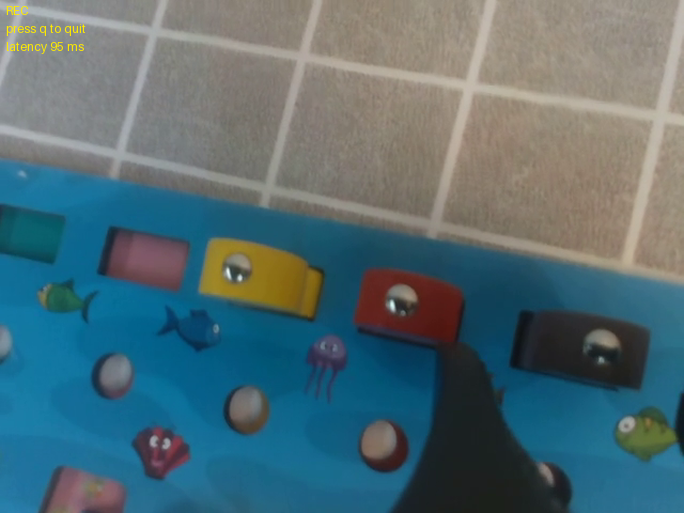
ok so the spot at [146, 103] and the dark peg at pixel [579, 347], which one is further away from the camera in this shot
the spot at [146, 103]
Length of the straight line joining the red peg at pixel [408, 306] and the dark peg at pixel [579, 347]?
approx. 3.7 centimetres
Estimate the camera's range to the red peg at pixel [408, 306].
approx. 13.6 centimetres
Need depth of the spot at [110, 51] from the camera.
approx. 19.9 centimetres
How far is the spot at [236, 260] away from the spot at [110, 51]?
approx. 10.0 centimetres
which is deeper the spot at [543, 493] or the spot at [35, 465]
the spot at [35, 465]
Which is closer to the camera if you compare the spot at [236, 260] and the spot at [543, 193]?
the spot at [236, 260]
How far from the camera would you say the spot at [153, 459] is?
approx. 17.0 centimetres
